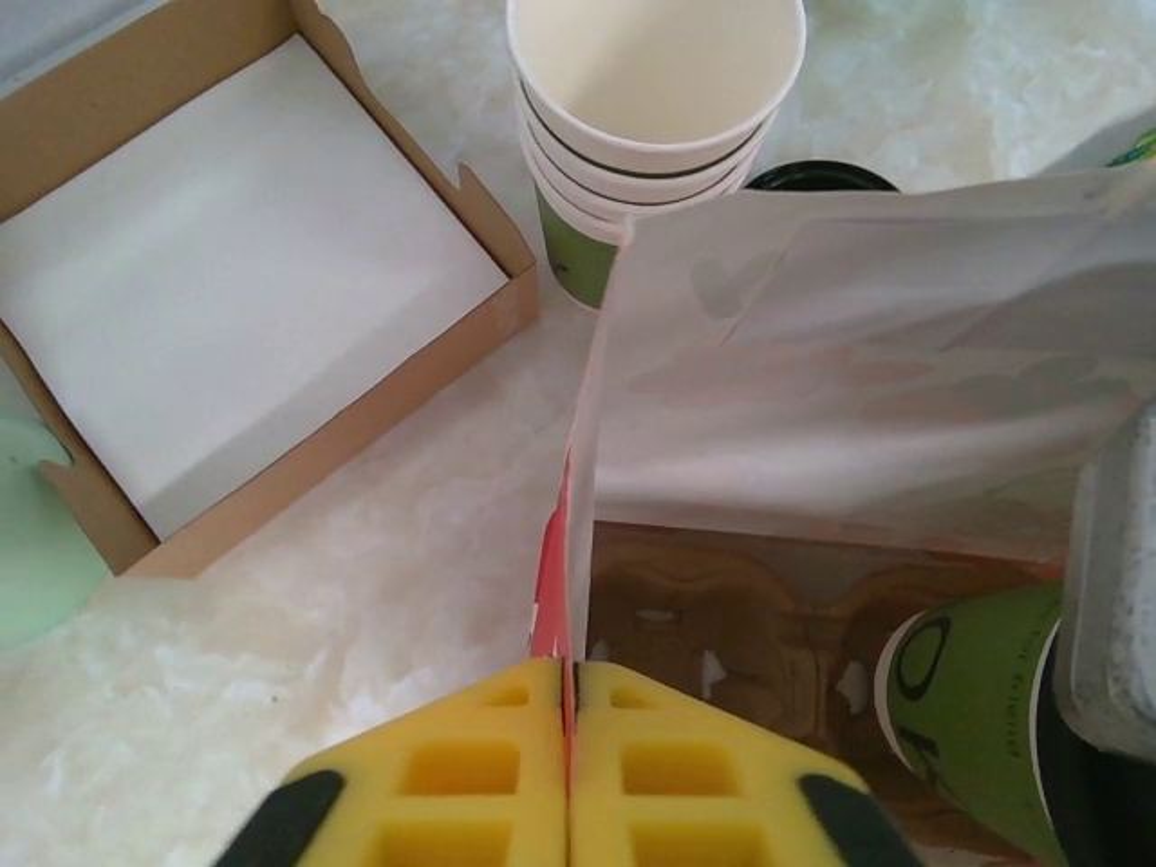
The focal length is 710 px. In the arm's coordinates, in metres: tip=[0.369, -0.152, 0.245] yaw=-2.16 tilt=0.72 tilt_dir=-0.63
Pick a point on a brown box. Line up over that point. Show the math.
Brown box: at (102, 98)
Where the gripper would land: (552, 650)
Offset right in the image ~ -0.216 m
Offset up in the image ~ 0.250 m
Image right, in the arm's axes = (cos(yaw), sin(yaw)) = (cos(-2.16), sin(-2.16)) = (-0.556, -0.831)
Image up, in the arm's axes = (-sin(yaw), cos(yaw)) = (0.831, -0.556)
Move = offset right * image right + offset up * image up = -0.216 * (-0.556, -0.831) + 0.250 * (0.831, -0.556) = (0.328, 0.040) m
New position = tip + move = (0.369, -0.152) + (0.328, 0.040) = (0.697, -0.112) m
Distance to move = sqrt(0.328**2 + 0.040**2) = 0.330 m
Lined up before the move (within 0.02 m)? 0.330 >= 0.02, so no
